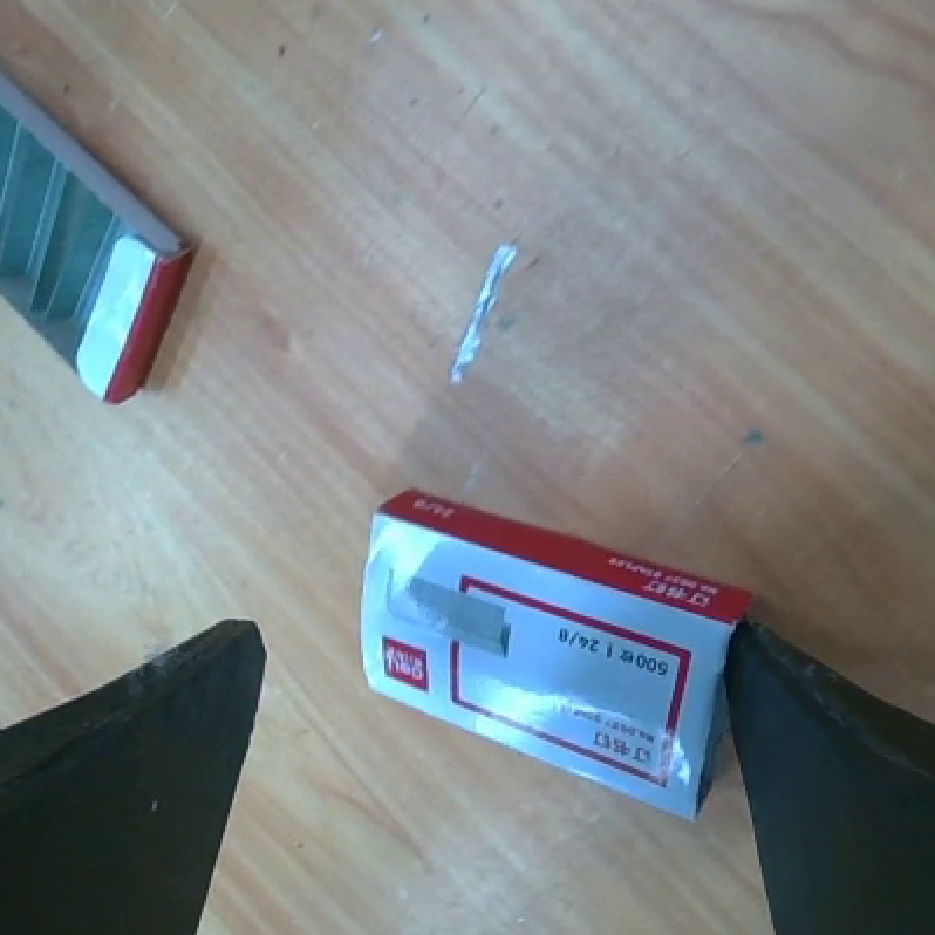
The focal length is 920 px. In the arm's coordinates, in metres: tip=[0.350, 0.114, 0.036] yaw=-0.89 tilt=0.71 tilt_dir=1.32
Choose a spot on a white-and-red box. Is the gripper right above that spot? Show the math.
White-and-red box: pixel (570, 650)
Going straight down, the gripper lands at: (510, 629)
Error right in the picture ≈ 0.012 m
Error up in the picture ≈ -0.001 m
Picture right, in the arm's axes = (cos(yaw), sin(yaw)) = (cos(-0.89), sin(-0.89)) = (0.629, -0.777)
Picture up, in the arm's axes = (-sin(yaw), cos(yaw)) = (0.777, 0.629)
Move = error right · picture right + error up · picture up = 0.012 · (0.629, -0.777) + (-0.001) · (0.777, 0.629) = (0.007, -0.010) m
Target = tip + move = (0.350, 0.114) + (0.007, -0.010) = (0.357, 0.104) m
Length of the move = √(0.007² + (-0.010)²) = 0.012 m
Lined up (within 0.02 m)? 0.012 < 0.02, so yes
